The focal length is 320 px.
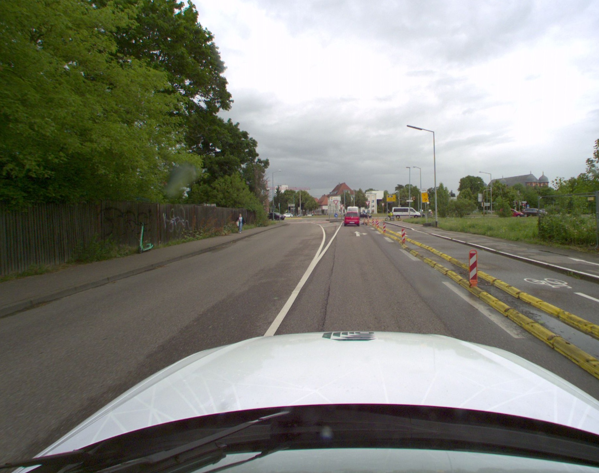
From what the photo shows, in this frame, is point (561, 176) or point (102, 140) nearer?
point (102, 140)

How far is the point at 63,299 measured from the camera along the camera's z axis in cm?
708

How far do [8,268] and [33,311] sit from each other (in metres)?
3.86

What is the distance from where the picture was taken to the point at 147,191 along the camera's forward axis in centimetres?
1196

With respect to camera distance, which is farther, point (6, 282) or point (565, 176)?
point (565, 176)

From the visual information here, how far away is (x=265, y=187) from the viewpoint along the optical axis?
154 ft

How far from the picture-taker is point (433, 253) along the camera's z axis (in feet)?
35.3

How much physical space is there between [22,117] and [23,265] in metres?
4.25

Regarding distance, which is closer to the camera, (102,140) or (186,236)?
(102,140)

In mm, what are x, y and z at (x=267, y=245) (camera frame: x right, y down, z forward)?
(-1538, 393, 16542)

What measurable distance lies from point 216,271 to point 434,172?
22.6 m

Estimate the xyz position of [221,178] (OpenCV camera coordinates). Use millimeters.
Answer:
(-9901, -7644, 42738)

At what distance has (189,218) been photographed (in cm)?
1952

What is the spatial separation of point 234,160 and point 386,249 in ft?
104

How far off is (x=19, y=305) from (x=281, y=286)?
14.6ft

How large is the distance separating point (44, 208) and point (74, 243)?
1.43 metres

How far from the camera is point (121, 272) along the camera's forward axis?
365 inches

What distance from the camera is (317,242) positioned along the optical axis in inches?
652

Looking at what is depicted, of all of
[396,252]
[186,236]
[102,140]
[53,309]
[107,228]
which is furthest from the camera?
[186,236]

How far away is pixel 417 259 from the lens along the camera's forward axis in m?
9.54

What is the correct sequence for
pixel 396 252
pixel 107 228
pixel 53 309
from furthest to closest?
pixel 107 228
pixel 396 252
pixel 53 309

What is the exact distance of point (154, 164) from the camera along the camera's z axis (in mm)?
9911

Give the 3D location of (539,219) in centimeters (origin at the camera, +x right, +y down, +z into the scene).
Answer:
(1033, -67, 1229)
